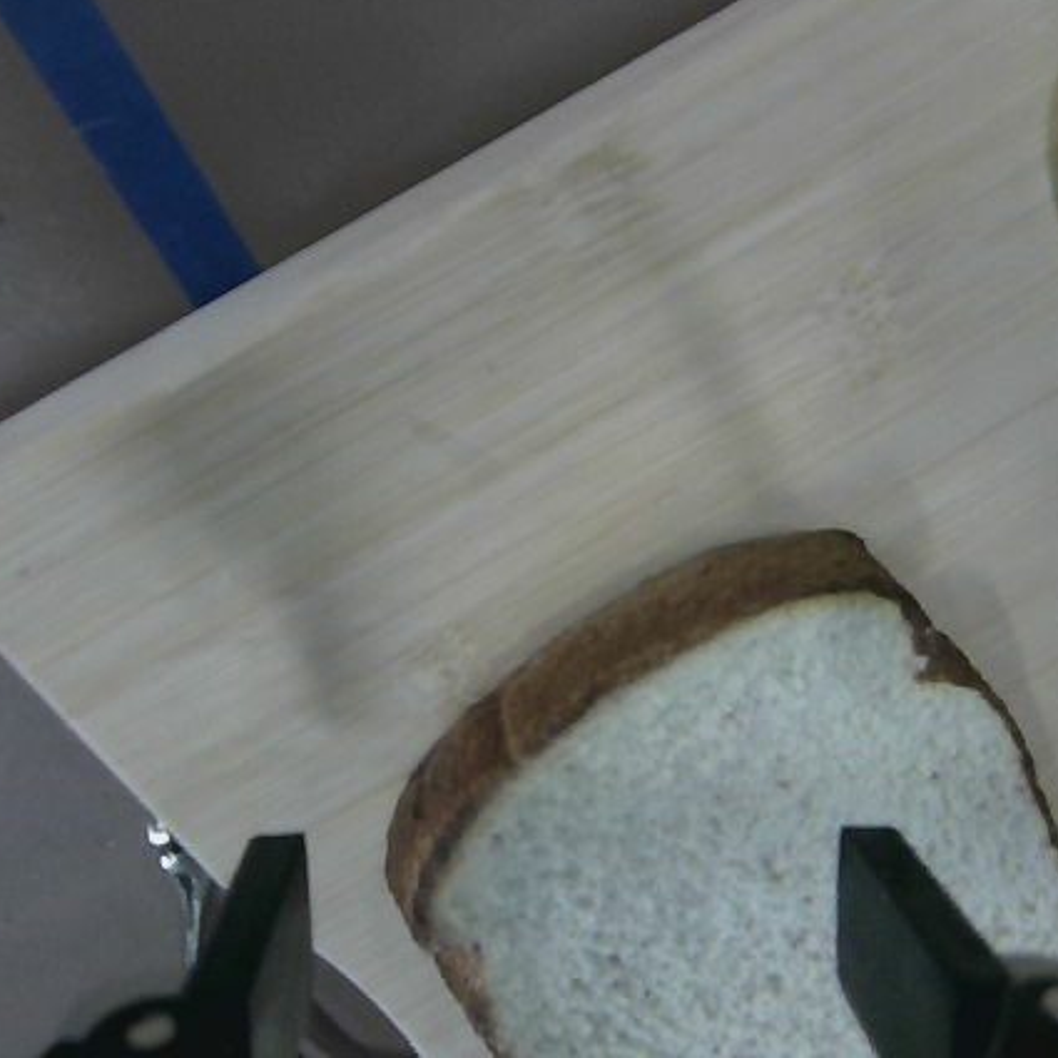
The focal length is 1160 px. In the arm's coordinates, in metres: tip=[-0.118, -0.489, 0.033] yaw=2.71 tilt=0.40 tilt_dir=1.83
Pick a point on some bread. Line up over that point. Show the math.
Bread: at (613, 840)
Where the gripper would land: (539, 814)
Error right in the picture ≈ 0.013 m
Error up in the picture ≈ -0.008 m
Picture right, in the arm's axes = (cos(yaw), sin(yaw)) = (cos(2.71), sin(2.71)) = (-0.908, 0.418)
Picture up, in the arm's axes = (-sin(yaw), cos(yaw)) = (-0.418, -0.908)
Move = error right × picture right + error up × picture up = 0.013 × (-0.908, 0.418) + (-0.008) × (-0.418, -0.908) = (-0.008, 0.013) m
New position = tip + move = (-0.118, -0.489) + (-0.008, 0.013) = (-0.126, -0.476) m
Length of the move = √((-0.008)² + 0.013²) = 0.015 m
Already lined up (within 0.02 m)? 0.015 < 0.02, so yes
